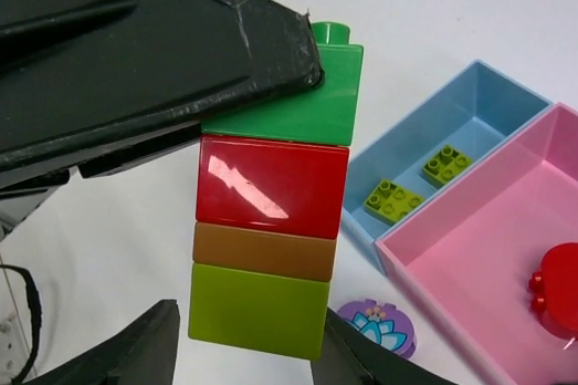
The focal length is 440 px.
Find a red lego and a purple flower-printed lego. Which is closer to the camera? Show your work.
Red lego: at (563, 285), depth ≈ 29.7 cm
Purple flower-printed lego: at (378, 328), depth ≈ 34.1 cm
Compare the depths: 29.7 < 34.1
Answer: red lego
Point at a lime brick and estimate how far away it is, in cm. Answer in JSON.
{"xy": [256, 309], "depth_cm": 10.2}
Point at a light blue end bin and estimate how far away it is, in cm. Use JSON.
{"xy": [477, 104], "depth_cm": 39.1}
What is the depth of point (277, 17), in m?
0.08
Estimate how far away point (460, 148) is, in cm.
40.1
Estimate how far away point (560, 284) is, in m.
0.30
